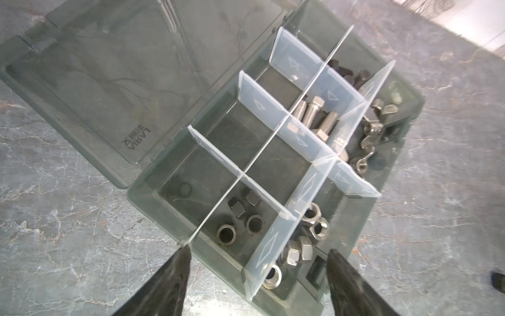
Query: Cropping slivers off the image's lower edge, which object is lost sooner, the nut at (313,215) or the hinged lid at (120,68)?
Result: The nut.
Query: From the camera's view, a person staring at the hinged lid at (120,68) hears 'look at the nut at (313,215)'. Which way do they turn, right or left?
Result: Right.
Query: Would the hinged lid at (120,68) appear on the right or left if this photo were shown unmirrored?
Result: Left.
